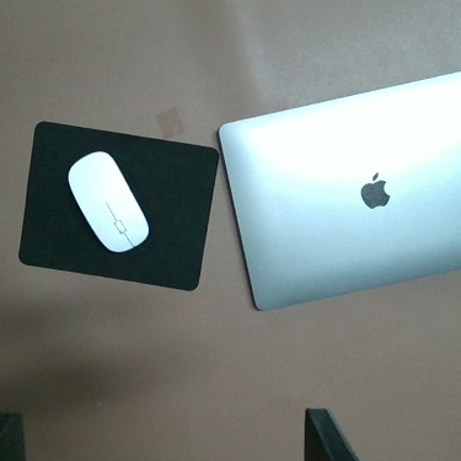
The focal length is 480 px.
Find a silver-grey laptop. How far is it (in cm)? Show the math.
Position in the image: (380, 187)
Edge pixels: (354, 96), (395, 282)
Size in the image = sqrt((395 - 354)^2 + (282 - 96)^2) = 190 px
True size: about 20.8 cm
Distance from the camera = focal length * true size / size in the image = 480 * 20.8 / 190 = 52.5 cm
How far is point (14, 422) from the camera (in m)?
0.144
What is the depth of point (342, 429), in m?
0.553
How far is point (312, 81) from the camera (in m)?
0.514
